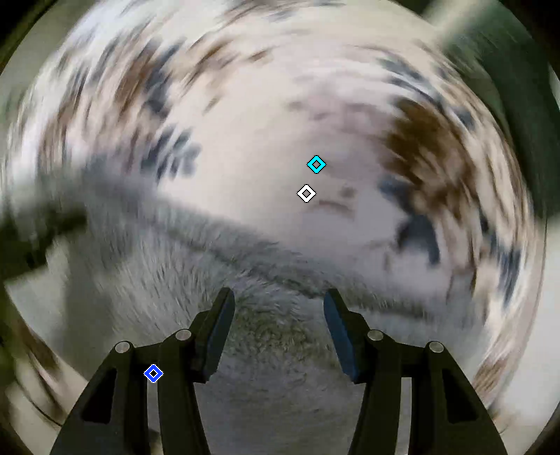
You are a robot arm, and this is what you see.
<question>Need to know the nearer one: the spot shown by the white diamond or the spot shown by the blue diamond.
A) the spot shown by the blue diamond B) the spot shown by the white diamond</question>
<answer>A</answer>
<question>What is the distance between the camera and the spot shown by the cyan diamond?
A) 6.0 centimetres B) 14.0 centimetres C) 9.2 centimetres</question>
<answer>B</answer>
